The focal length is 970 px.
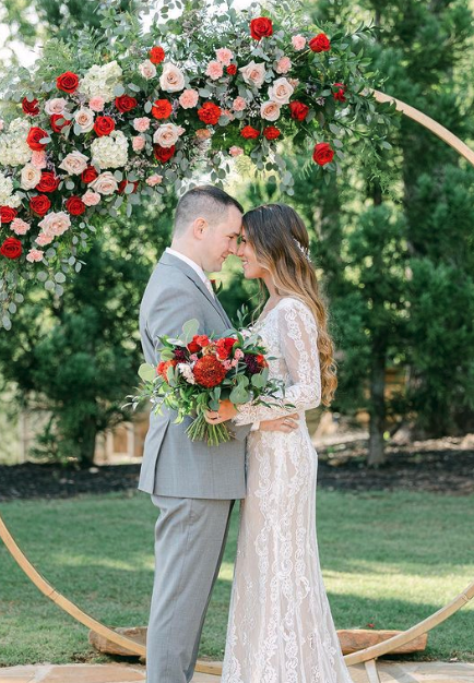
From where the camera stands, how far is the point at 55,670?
4.79 m

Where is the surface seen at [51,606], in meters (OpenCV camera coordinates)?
(-1.16, 1.66, 6.08)

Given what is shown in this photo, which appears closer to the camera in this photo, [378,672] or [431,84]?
[378,672]

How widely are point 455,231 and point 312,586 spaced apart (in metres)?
6.87

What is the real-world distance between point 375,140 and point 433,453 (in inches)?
287

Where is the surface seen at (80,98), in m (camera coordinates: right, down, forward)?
(-0.68, -1.05, 4.20)

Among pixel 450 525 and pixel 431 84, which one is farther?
pixel 431 84

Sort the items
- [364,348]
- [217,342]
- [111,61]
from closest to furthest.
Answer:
1. [217,342]
2. [111,61]
3. [364,348]

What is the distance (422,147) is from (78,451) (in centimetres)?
511

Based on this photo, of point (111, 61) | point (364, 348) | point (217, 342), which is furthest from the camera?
point (364, 348)

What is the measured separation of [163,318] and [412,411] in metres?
7.47

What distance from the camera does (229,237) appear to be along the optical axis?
408cm

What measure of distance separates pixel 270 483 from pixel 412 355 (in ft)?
21.5

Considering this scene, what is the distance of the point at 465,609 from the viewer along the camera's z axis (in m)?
6.09

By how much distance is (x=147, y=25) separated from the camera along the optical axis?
14.2ft

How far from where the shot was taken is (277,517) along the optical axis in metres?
3.98

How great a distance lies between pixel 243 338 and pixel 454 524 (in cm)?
555

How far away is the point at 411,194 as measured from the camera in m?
11.0

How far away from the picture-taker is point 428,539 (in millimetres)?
7992

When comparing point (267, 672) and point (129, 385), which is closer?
point (267, 672)

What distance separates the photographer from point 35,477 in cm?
1061

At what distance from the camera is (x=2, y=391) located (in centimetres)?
1062

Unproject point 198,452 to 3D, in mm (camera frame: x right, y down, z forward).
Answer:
(-153, 437, 3826)
